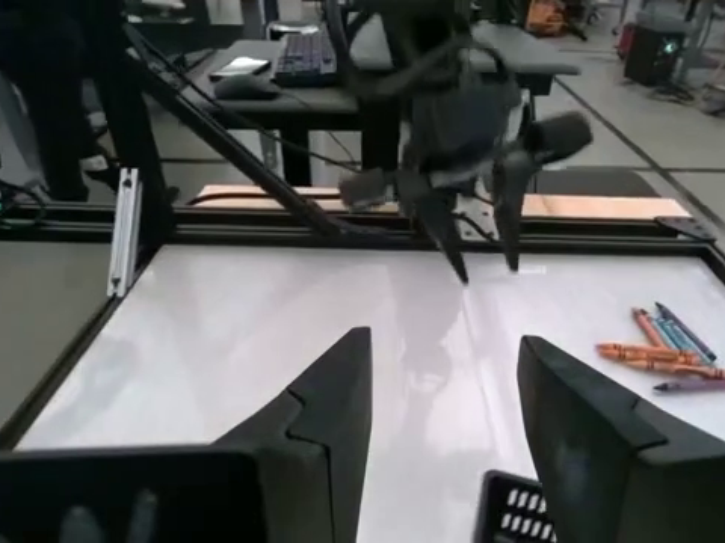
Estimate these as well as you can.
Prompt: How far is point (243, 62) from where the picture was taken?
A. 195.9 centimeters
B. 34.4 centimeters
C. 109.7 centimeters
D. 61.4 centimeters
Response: C

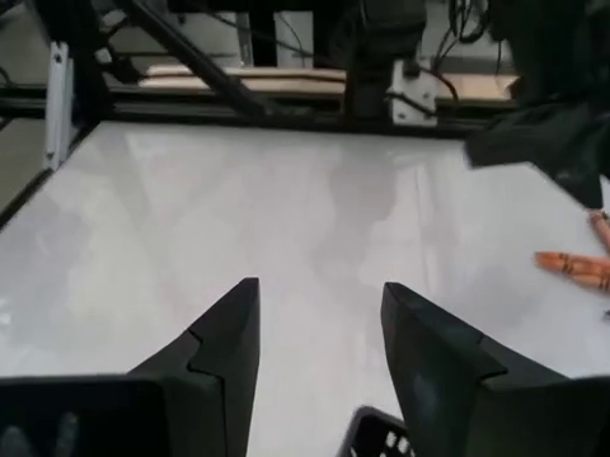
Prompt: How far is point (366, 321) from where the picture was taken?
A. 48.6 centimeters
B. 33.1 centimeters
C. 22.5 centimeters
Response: B

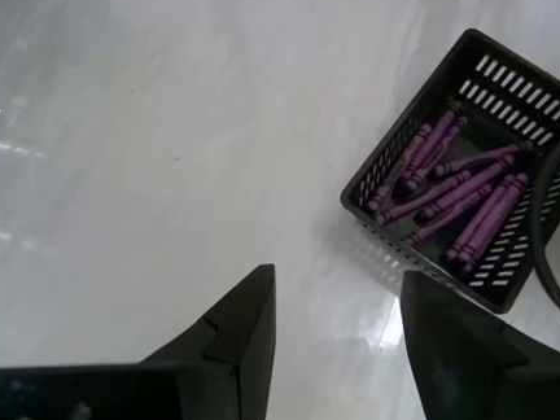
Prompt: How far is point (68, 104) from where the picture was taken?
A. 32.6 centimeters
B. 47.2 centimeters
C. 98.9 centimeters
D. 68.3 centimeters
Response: A

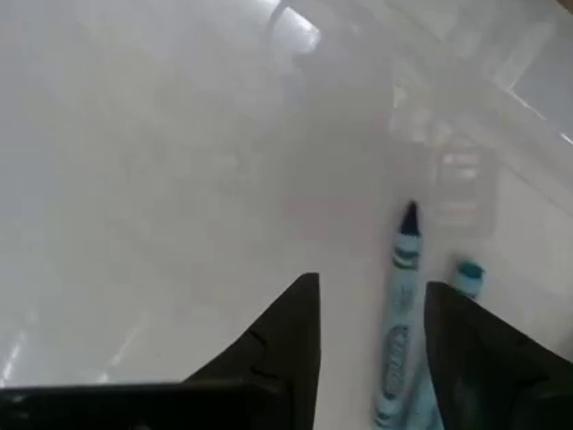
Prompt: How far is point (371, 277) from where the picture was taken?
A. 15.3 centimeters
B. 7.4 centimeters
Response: A

